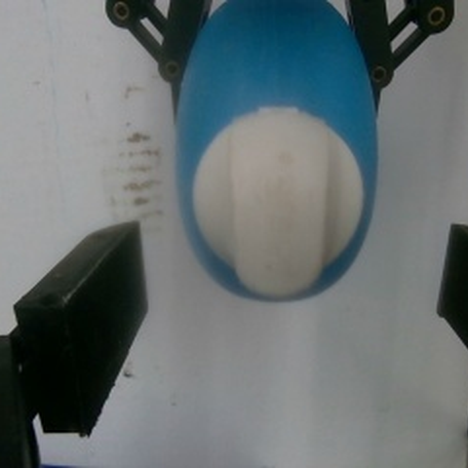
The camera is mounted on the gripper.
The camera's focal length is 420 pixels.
> the white cap at (277,184), width
I need it in metres.
0.033 m
> i need the depth for the white cap at (277,184)
I need it in metres.
0.078 m
